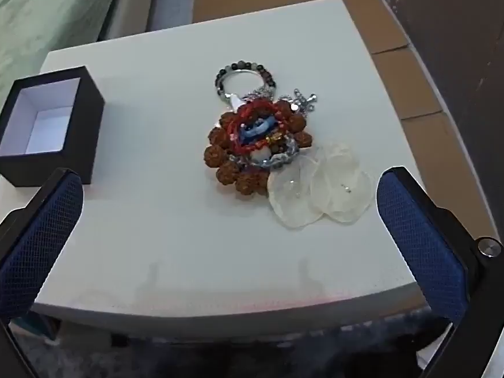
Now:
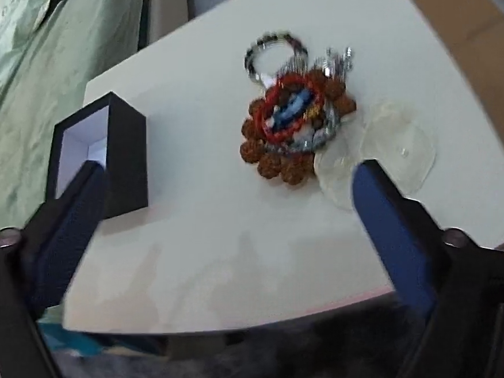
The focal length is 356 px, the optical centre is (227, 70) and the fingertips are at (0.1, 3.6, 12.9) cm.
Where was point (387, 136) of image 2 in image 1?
[336, 173]
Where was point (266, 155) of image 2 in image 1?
[227, 162]
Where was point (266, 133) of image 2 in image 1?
[231, 144]
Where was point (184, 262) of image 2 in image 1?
[119, 245]
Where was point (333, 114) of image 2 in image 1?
[294, 143]
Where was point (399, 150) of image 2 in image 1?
[343, 186]
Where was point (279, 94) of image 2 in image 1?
[250, 114]
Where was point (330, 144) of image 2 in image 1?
[285, 167]
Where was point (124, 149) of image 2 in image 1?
[83, 124]
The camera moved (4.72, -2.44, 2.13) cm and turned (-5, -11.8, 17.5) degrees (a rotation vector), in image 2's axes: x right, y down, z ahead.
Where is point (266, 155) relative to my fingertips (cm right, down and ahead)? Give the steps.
In image 1: (227, 162)
Lens distortion: small
Without the rotation = (227, 162) rotated by (5, 11.8, -17.5) degrees = (323, 117)
Parallax in x = 323 - 266 = 57 px
Pixels from centre = 323 - 227 = 96 px
Depth = (focal length * move right - pixels from centre * move ahead) / parallax = (356 * 4.72 - 96 * 2.13) / 57 = (1680.32 - 204.48) / 57 = 1475.84 / 57 = 25.9 cm
Right of the camera: about 2.9 cm
Down from the camera: about 6.4 cm
Offset = (right, down, depth) - fingertips = (2.9, 6.4, 25.9) - (0.1, 3.6, 12.9) = (2.8, 2.8, 13.0) cm
Between the fingers? no
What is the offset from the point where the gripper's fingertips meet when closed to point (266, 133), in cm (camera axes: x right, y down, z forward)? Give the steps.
In image 1: (231, 144)
Lens distortion: small
Without the rotation = (231, 144) rotated by (5, 11.8, -17.5) degrees = (322, 98)
Parallax in x = 322 - 266 = 56 px
Pixels from centre = 322 - 227 = 95 px
Depth = (focal length * move right - pixels from centre * move ahead) / parallax = (356 * 4.72 - 95 * 2.13) / 56 = (1680.32 - 202.35) / 56 = 1477.97 / 56 = 26.4 cm
Right of the camera = (x - centre x) * depth / focal length = (266 - 227) * 26.4 / 356 = 2.9 cm
Down from the camera = (y - centre y) * depth / focal length = (133 - 70) * 26.4 / 356 = 4.7 cm
Offset = (right, down, depth) - fingertips = (2.9, 4.7, 26.4) - (0.1, 3.6, 12.9) = (2.8, 1.1, 13.5) cm
Between the fingers? no
